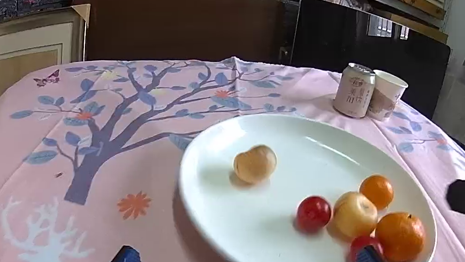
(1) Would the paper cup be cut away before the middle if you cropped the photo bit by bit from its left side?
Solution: No.
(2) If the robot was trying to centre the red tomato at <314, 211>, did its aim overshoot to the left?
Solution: Yes.
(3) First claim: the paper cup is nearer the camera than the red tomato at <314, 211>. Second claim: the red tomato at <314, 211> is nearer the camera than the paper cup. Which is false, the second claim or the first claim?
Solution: The first claim.
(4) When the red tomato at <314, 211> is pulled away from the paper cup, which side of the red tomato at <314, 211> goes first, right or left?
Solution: Left.
